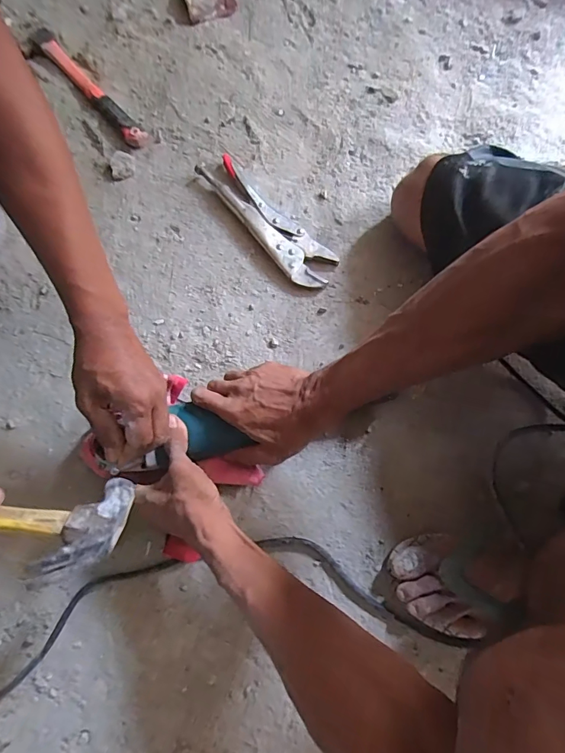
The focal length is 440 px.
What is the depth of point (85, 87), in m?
0.609
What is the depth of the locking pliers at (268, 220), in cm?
56.4
